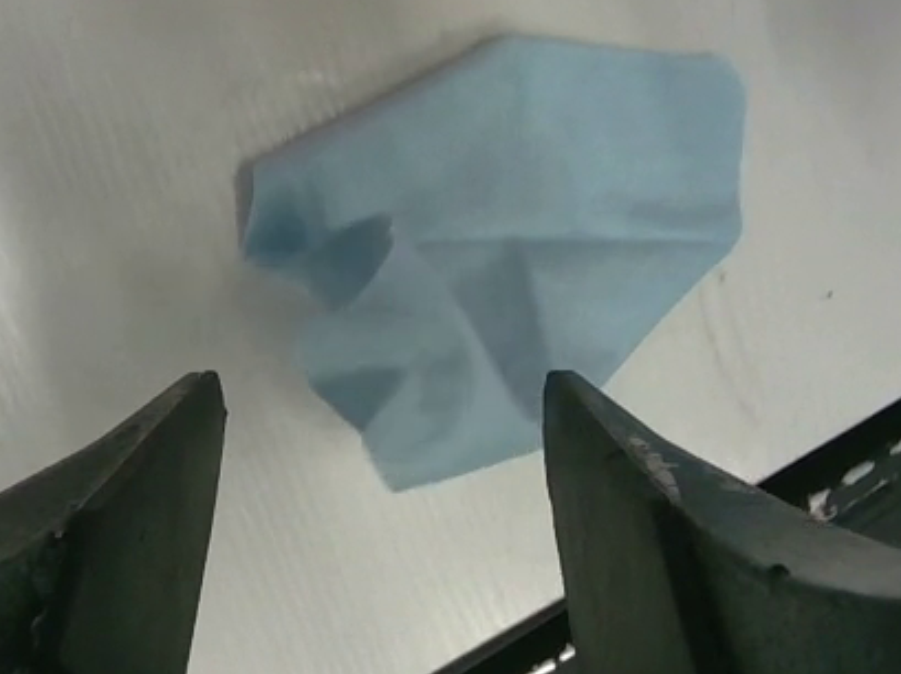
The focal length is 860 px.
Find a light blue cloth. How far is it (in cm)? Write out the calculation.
Location: (494, 227)
Edge pixels: (443, 71), (599, 380)
Size in the image = √((599 - 443)² + (380 - 71)²) = 346 px
True size ≈ 9.0 cm
Depth = focal length × true size / size in the image = 860 × 9.0 / 346 = 22.4 cm
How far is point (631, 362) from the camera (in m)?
0.230
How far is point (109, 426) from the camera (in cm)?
18.5
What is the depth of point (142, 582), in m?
0.099
